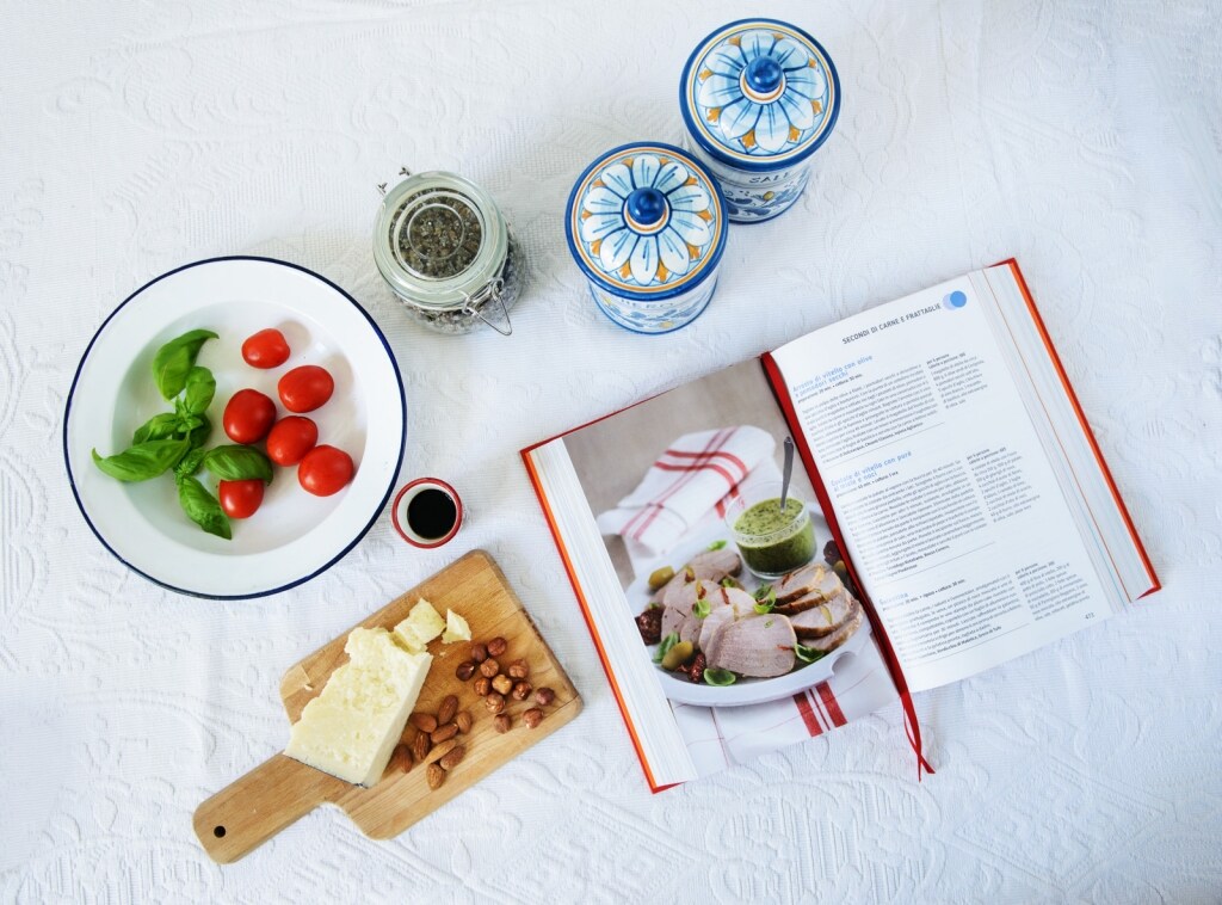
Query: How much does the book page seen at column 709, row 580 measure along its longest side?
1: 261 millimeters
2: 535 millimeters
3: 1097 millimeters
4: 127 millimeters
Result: 1
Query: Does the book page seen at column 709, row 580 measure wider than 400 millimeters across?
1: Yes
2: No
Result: 2
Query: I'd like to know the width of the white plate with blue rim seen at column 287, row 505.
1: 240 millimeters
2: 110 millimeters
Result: 1
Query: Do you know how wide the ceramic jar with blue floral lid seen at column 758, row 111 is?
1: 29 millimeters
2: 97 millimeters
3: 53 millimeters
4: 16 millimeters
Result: 2
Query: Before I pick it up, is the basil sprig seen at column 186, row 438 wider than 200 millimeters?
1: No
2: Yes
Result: 1
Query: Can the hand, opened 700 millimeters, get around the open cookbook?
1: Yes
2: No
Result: 1
